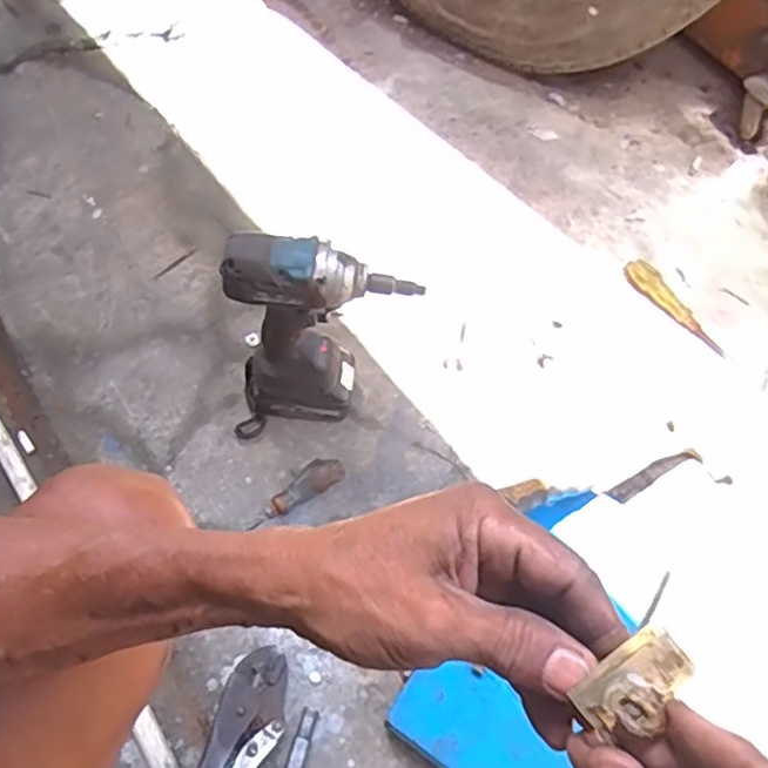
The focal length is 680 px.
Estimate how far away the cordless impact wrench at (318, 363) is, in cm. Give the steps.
Edges: (248, 232), (248, 439)
Real size parallel to the image plane: about 21.2 cm
Apparent size = 439 - 232 = 207 px
Distance from the camera = focal length * real size / apparent size = 680 * 21.2 / 207 = 69.6 cm
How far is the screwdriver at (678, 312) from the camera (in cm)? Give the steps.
Edges: (628, 261), (727, 358)
Real size parallel to the image plane: about 17.9 cm
Apparent size = sqrt((727 - 628)^2 + (358 - 261)^2) = 139 px
Distance from the camera = focal length * real size / apparent size = 680 * 17.9 / 139 = 87.6 cm
